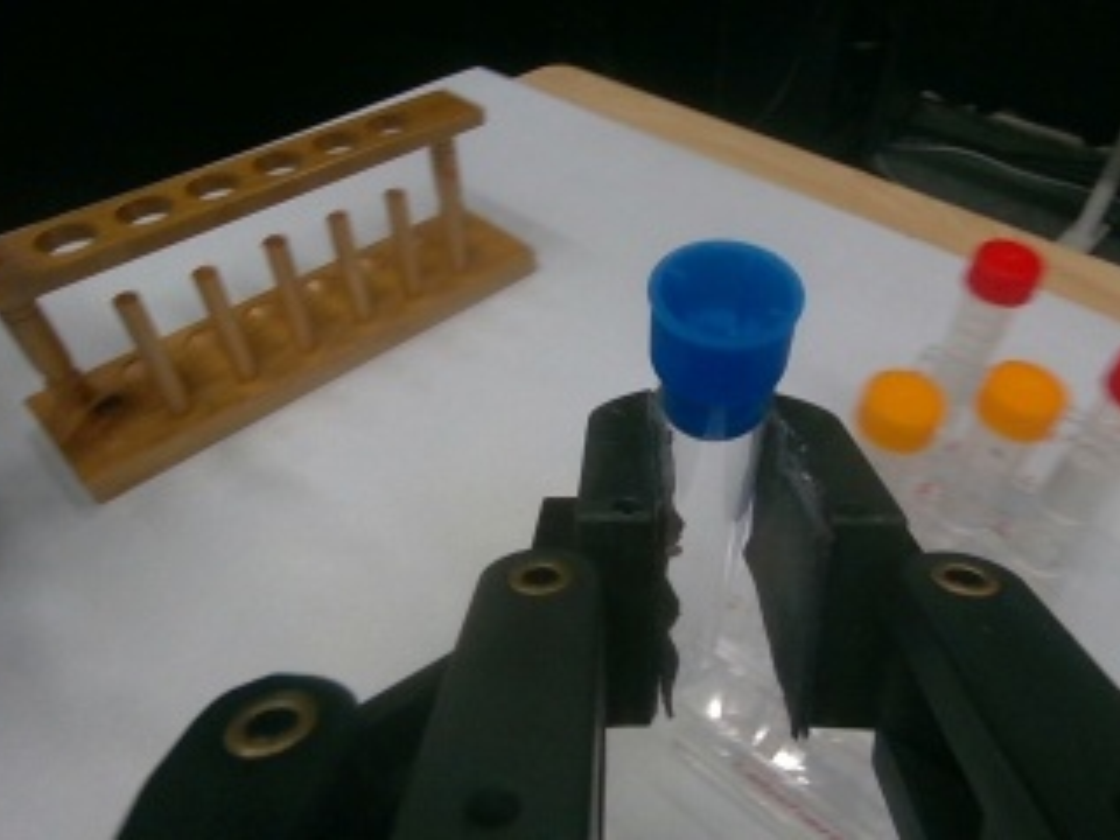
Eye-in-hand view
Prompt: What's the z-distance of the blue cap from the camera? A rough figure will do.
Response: About 0.07 m.

